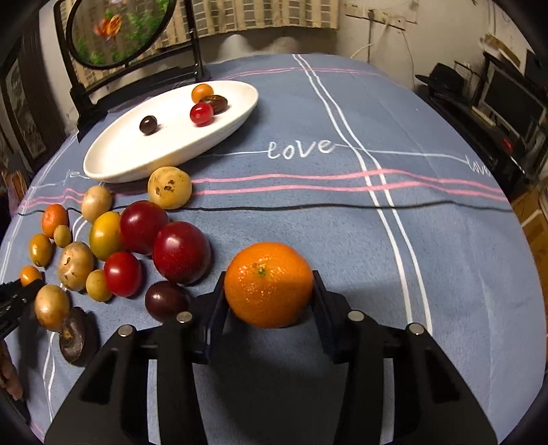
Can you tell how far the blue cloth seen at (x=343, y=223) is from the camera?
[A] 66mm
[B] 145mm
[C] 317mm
[B]
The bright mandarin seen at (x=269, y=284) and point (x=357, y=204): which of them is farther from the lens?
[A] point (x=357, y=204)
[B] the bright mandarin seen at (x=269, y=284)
[A]
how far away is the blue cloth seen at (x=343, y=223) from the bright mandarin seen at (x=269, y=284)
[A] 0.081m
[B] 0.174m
[A]
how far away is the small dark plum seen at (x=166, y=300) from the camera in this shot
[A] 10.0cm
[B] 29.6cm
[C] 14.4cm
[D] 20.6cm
[A]
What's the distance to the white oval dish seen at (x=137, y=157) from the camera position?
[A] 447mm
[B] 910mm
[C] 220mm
[C]
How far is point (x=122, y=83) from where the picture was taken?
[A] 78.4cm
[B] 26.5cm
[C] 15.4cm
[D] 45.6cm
[A]
